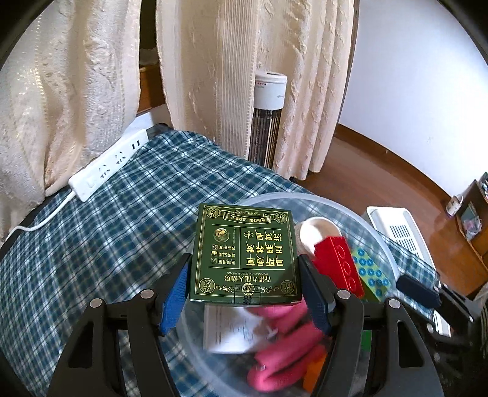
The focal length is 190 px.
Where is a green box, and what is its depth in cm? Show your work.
Location: (245, 253)
Edges: (193, 252), (297, 260)
Size in pixels = √((297 − 193)² + (260 − 252)²) = 104 px
Physical size ≈ 6.3 cm
Depth = focal length × physical size ÷ size in pixels = 190 × 6.3 ÷ 104 = 11.5 cm
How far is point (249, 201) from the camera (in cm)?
20.6
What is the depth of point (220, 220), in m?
0.12
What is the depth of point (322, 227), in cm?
19.9
